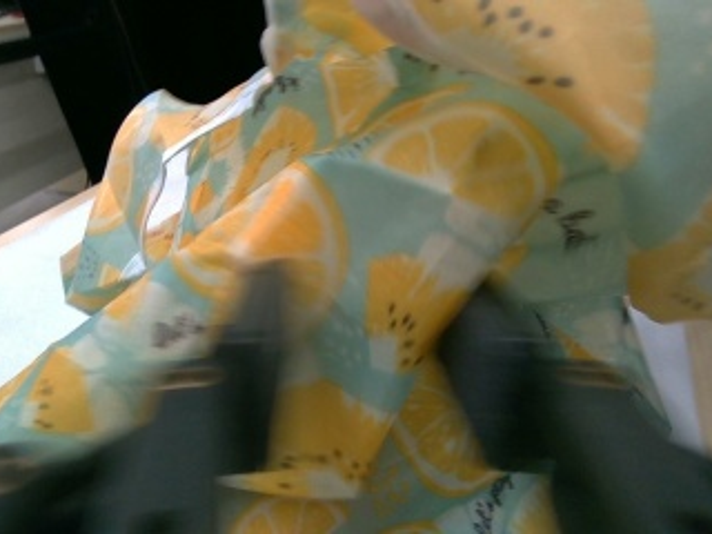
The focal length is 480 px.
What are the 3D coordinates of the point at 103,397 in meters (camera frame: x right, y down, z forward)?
(-0.037, 0.019, 0.068)

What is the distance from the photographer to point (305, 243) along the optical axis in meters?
0.072

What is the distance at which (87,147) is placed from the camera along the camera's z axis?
1.292 meters

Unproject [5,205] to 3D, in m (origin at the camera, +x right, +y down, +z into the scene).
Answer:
(-1.174, -0.205, 1.506)

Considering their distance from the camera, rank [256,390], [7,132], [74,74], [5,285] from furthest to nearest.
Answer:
[7,132] → [74,74] → [5,285] → [256,390]

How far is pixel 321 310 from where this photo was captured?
0.073 m

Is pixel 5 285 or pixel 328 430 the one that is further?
pixel 5 285

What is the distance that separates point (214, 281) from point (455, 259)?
37 mm

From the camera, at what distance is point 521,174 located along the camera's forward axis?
76 millimetres

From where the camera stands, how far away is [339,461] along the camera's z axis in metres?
0.077

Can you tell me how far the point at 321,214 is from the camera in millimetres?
72

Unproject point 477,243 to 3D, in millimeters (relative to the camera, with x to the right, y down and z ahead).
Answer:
(18, -4, 76)

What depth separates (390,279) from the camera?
74 millimetres

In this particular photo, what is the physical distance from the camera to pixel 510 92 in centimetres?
7.6

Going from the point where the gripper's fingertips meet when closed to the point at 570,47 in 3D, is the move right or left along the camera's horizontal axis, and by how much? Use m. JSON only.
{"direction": "right", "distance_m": 0.030}

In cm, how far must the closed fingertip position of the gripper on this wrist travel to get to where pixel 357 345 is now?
3.9

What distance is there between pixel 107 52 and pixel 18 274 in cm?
115.1

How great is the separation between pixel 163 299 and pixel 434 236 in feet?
0.139

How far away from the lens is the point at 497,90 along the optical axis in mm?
77

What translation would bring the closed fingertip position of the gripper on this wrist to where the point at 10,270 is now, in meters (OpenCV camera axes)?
(-0.276, -0.004, 0.246)

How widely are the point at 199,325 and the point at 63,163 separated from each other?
6.541 ft

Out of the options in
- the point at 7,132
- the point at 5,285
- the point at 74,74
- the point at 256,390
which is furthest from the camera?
the point at 7,132

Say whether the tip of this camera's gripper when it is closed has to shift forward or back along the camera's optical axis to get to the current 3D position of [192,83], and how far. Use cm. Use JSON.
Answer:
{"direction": "forward", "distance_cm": 133.3}

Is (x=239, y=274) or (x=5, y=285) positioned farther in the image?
(x=5, y=285)

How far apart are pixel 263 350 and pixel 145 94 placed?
153.7 centimetres

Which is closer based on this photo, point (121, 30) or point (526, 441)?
point (526, 441)
